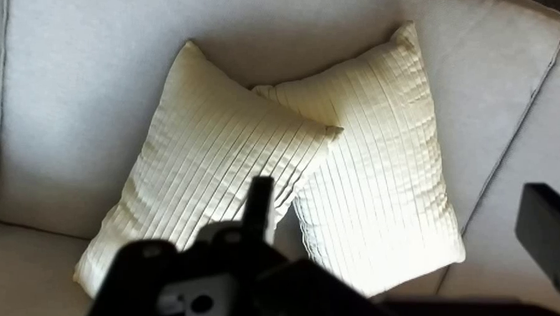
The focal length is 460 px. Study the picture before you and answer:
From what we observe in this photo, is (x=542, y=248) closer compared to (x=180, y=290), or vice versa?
(x=180, y=290)

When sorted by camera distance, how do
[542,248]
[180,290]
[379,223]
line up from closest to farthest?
[180,290], [542,248], [379,223]

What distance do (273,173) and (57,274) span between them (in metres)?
0.42

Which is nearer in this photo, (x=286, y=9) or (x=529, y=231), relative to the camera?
(x=529, y=231)

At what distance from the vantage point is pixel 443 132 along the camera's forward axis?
2.593ft

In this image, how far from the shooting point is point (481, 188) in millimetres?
838

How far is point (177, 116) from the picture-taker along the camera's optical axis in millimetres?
659

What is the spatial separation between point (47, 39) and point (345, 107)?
461 millimetres

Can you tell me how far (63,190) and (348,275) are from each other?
49.9 cm

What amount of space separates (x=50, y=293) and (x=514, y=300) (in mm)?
875

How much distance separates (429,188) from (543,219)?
58.6 centimetres

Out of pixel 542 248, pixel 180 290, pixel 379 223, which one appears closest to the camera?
pixel 180 290

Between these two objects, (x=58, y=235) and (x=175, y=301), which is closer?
(x=175, y=301)

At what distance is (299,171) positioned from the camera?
2.097 ft

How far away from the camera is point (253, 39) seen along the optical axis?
2.365 ft

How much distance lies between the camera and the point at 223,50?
28.57 inches

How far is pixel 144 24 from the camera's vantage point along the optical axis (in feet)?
2.32

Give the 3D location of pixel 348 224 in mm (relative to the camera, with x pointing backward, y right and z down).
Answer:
(-698, 106, 102)

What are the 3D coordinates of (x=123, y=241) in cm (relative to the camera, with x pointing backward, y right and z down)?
(-67.9, -22.6, 12.1)

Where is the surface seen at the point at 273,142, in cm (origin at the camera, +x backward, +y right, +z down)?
(-62.8, -0.8, -2.1)

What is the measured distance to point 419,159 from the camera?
688 millimetres

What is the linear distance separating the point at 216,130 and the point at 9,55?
1.155ft

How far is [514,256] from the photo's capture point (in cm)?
89.5
